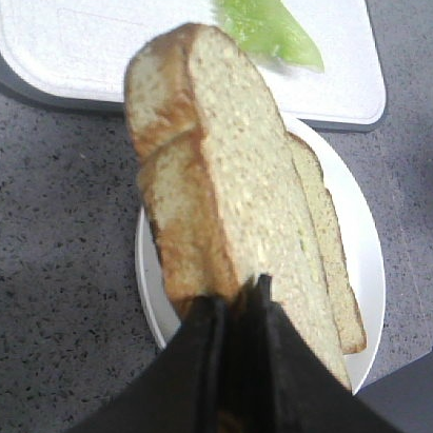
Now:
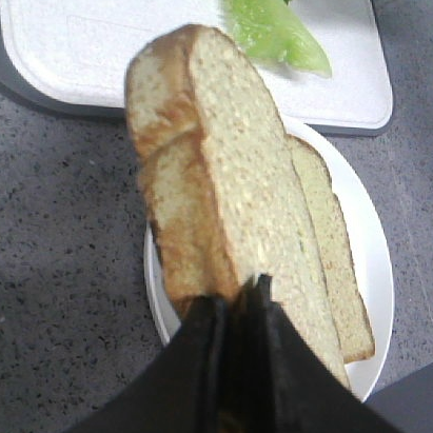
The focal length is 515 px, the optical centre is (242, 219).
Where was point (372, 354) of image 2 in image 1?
[363, 347]
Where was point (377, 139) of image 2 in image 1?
[370, 135]
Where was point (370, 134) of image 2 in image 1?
[362, 129]
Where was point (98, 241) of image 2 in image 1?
[89, 235]
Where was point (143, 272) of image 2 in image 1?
[134, 266]
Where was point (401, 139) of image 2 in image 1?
[394, 135]
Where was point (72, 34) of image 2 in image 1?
[62, 27]
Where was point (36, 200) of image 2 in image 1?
[26, 194]
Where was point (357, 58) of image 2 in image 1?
[350, 53]
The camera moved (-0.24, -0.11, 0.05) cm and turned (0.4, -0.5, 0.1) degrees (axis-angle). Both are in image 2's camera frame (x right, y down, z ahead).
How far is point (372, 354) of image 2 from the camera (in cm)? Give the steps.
Match in image 1: (363, 347)
Lens distortion: small
With the camera's turn undone = (363, 347) rotated by (-0.4, 0.5, -0.1) degrees = (368, 351)
Parallax in x = 368 - 372 = -4 px, too small to triangulate
Depth ≈ 32.2 cm
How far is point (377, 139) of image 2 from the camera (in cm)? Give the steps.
Match in image 1: (370, 135)
Lens distortion: small
With the camera's turn undone = (370, 135) rotated by (-0.4, 0.5, -0.1) degrees = (374, 138)
Parallax in x = 374 - 377 = -3 px, too small to triangulate
Depth ≈ 41.6 cm
